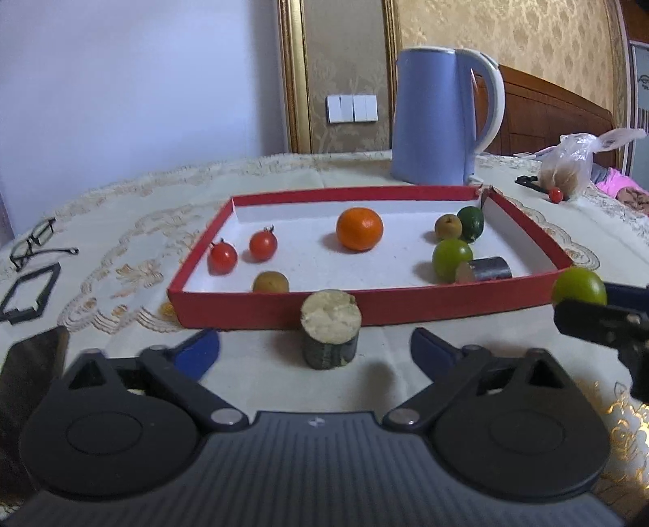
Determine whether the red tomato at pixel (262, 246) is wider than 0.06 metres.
no
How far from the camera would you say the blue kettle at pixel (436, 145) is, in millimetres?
I'd estimate 420 millimetres.
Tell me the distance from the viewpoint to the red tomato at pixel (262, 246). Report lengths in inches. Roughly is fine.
Its depth is about 11 inches.
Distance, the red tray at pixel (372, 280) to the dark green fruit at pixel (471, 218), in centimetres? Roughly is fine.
About 13 centimetres, straight-line.
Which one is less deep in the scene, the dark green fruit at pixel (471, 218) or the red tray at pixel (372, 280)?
I'd say the red tray.
